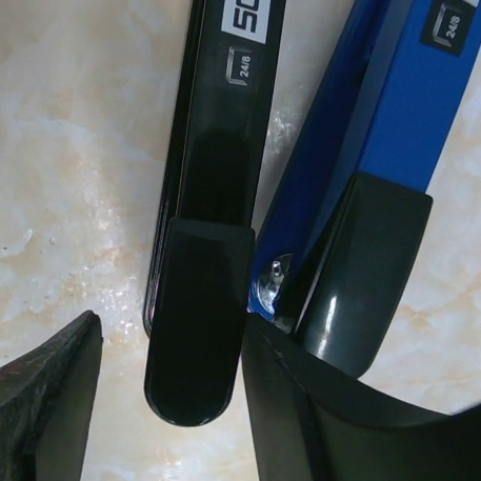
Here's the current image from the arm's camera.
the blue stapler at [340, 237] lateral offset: 4.8 centimeters to the right
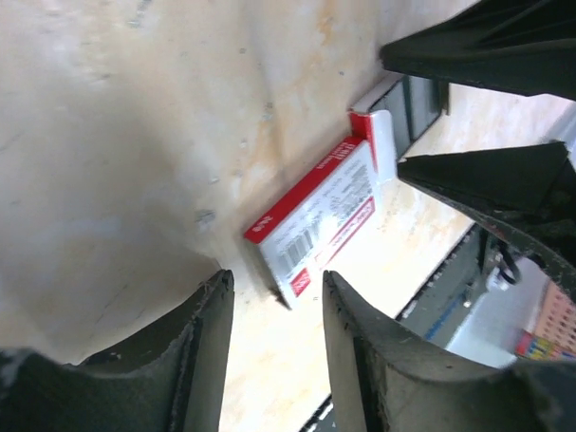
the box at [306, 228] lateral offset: 1.2 centimeters to the right
